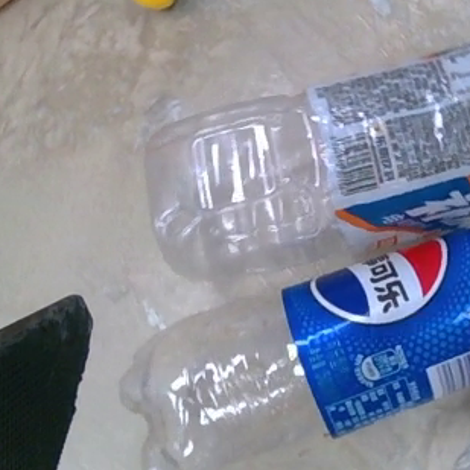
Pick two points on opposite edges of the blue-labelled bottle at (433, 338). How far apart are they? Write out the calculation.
True span ≈ 5.4 cm
Endpoints: (405, 248), (451, 393)
Span in pixels = √((451 − 405)² + (393 − 248)²) = 152 px
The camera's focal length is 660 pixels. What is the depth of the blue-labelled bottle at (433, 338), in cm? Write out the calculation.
Depth = focal length × true span ÷ span in pixels = 660 × 5.4 ÷ 152 = 23.4 cm
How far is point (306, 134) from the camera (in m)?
0.25
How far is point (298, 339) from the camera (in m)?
0.23
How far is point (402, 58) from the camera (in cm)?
32.1
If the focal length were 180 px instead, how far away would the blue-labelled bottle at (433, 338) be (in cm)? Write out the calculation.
Depth = focal length × true span ÷ span in pixels = 180 × 5.4 ÷ 152 = 6.4 cm
